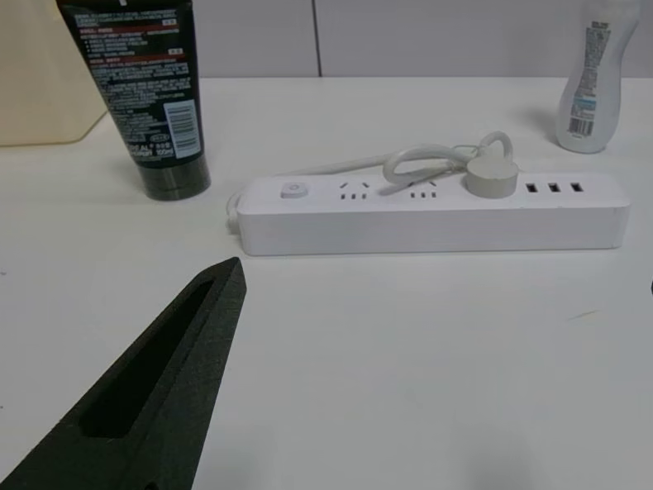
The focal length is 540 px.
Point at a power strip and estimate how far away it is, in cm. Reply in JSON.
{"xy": [430, 213], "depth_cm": 31.5}
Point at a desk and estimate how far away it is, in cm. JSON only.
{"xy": [405, 410], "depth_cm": 24.0}
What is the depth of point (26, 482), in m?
0.065
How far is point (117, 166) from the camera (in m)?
0.428
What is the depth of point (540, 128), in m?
0.488
